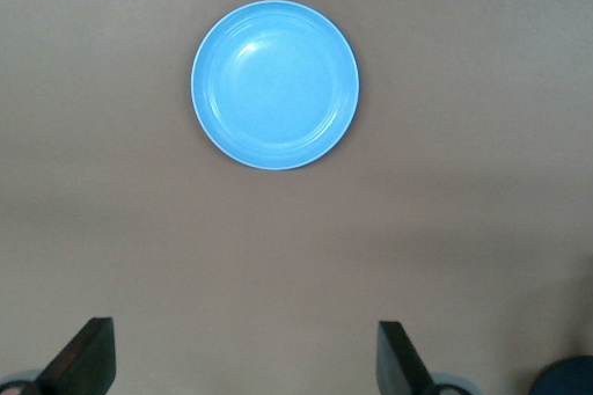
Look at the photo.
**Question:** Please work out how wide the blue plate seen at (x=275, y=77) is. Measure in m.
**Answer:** 0.200

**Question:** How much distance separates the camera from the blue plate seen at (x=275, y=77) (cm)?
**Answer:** 54.5

